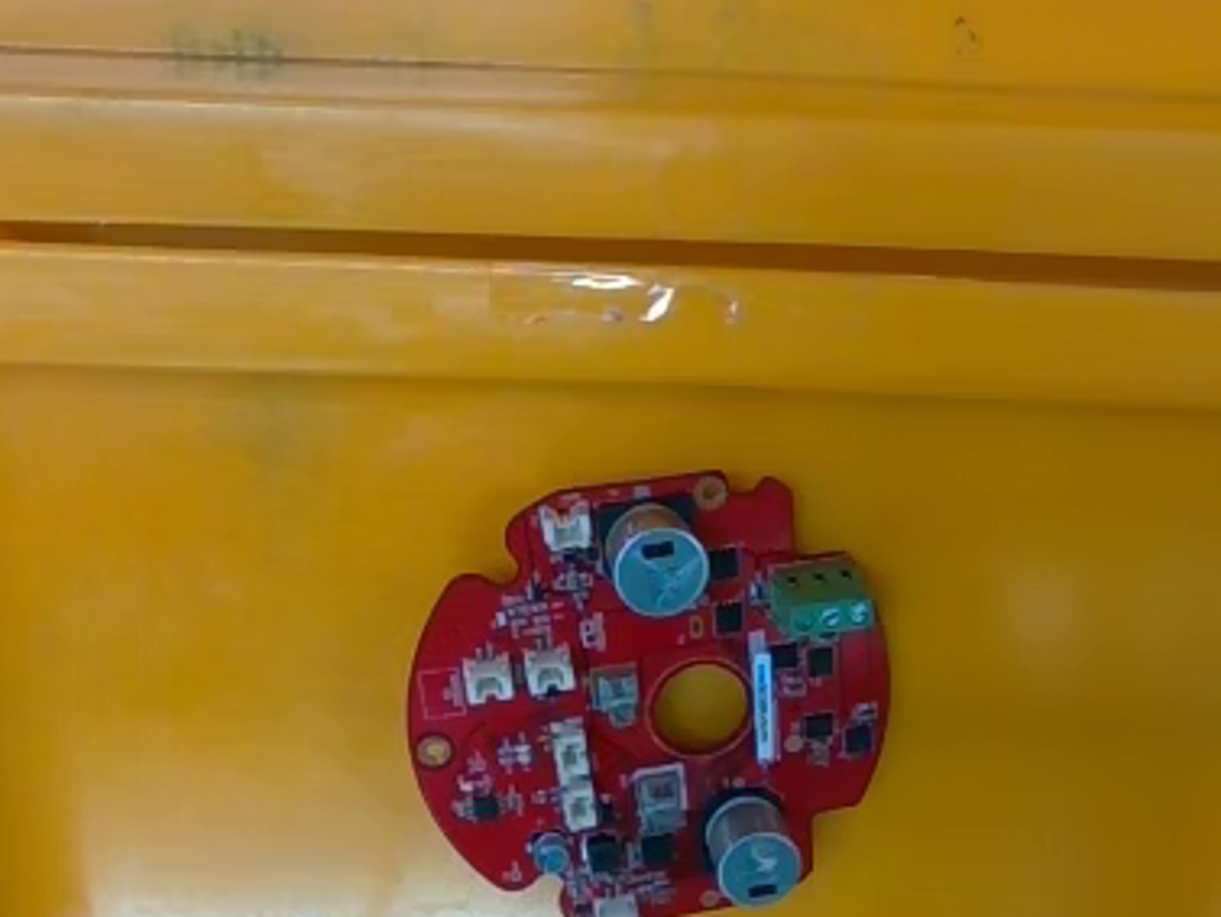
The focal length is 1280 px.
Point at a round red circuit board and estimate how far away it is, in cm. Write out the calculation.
Pixel: (536, 724)
Edge pixels: (413, 761), (883, 640)
Size in pixels = sqrt((883 - 413)**2 + (761 - 640)**2) = 485 px
True size ~ 9.1 cm
Depth = focal length * true size / size in pixels = 1280 * 9.1 / 485 = 24.0 cm
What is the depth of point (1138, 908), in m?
0.274
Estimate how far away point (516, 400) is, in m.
0.227
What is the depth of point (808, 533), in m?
0.238
